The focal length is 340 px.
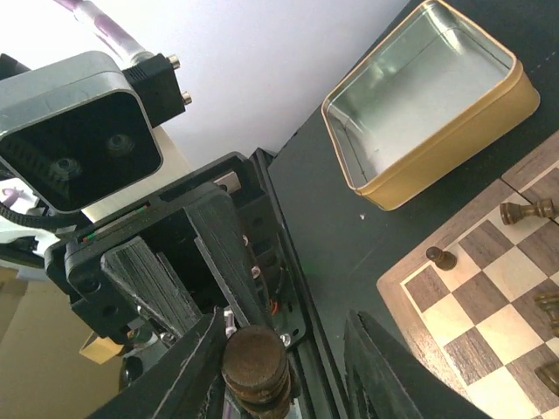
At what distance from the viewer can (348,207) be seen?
43.9 centimetres

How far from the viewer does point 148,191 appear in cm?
15.8

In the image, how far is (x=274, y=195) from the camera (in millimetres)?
584

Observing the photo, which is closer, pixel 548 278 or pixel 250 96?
pixel 548 278

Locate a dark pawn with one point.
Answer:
[440,257]

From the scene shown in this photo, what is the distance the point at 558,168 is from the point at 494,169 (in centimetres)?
6.2

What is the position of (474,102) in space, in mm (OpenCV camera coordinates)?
(168, -91, 287)

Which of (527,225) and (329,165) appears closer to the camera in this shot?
(527,225)

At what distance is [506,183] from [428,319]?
0.416ft

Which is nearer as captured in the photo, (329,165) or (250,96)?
(329,165)

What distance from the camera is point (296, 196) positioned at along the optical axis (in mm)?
534

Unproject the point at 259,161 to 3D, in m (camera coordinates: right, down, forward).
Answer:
(-0.031, -0.096, 0.666)

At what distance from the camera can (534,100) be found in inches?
11.61

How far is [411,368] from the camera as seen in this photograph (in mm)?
60

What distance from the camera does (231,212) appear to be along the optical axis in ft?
0.461

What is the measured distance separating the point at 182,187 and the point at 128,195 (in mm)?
24

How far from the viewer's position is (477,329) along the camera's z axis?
25.0 centimetres

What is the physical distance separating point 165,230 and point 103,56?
68mm

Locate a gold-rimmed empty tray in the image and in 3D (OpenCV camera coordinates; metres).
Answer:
[428, 96], at (0.183, -0.137, 0.407)
